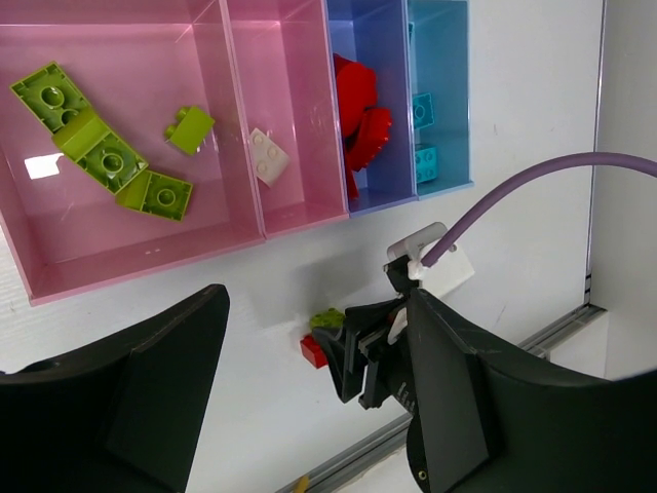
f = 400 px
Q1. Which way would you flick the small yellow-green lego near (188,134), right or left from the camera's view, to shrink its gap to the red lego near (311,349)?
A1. right

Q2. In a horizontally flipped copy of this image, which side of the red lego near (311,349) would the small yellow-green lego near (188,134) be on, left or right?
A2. right

